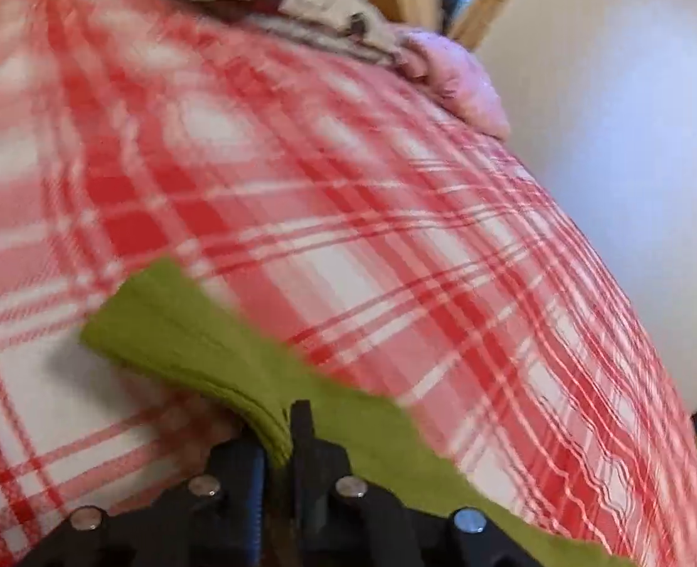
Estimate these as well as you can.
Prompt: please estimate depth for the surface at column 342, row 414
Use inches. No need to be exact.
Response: 6 in

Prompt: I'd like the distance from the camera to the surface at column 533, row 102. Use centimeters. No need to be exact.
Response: 183 cm

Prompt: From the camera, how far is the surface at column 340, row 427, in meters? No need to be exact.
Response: 0.15 m

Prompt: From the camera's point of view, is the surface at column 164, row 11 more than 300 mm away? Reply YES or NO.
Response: YES

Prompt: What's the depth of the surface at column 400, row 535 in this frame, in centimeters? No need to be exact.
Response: 6 cm

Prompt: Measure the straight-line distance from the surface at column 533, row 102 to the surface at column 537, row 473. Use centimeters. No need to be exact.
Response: 219 cm

